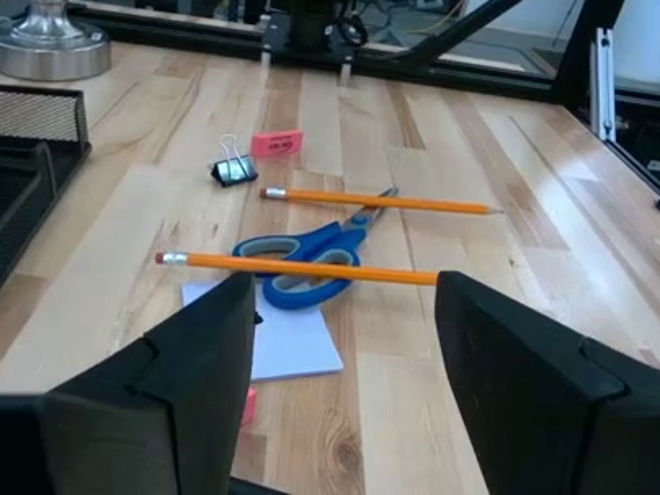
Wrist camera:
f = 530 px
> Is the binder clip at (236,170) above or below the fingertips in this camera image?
above
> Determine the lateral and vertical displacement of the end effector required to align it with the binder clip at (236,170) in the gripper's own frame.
left by 6.4 centimetres, then down by 6.4 centimetres
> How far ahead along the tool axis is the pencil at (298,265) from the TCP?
18.7 centimetres
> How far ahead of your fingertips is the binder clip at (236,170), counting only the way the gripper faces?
31.9 centimetres
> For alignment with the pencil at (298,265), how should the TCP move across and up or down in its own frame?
left by 1.2 centimetres, then down by 8.5 centimetres
